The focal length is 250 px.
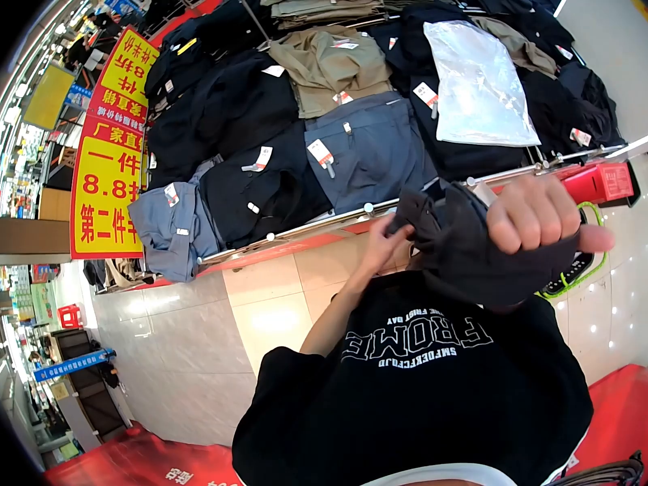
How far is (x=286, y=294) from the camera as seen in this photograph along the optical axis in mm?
1542

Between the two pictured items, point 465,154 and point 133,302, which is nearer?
point 465,154

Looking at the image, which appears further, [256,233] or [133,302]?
[133,302]

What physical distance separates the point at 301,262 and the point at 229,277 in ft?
1.758

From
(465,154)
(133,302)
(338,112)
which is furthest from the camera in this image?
(133,302)

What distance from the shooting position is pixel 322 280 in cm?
160.1

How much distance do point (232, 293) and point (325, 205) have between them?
1182 millimetres

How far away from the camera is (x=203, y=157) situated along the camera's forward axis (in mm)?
802

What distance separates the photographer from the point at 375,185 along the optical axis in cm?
70.7

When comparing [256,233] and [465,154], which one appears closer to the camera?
[465,154]

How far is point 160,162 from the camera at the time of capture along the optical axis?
854mm

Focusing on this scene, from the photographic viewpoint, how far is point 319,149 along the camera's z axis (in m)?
0.739

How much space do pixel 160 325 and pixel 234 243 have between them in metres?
1.889

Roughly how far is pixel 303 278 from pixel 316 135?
98.2cm

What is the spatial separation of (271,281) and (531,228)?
152.7 cm

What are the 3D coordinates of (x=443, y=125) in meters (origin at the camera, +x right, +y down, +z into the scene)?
(0.319, -0.323, 0.569)

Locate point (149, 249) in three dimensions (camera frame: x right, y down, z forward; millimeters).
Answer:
(-648, 22, 756)

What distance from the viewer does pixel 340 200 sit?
2.426 feet

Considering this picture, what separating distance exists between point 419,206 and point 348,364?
23.3 cm

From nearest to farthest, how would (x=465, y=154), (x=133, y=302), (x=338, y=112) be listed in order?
(x=465, y=154), (x=338, y=112), (x=133, y=302)

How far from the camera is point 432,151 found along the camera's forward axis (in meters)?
0.647

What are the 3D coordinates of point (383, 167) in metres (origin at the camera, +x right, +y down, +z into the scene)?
(0.172, -0.221, 0.693)

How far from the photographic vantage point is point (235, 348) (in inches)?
66.31
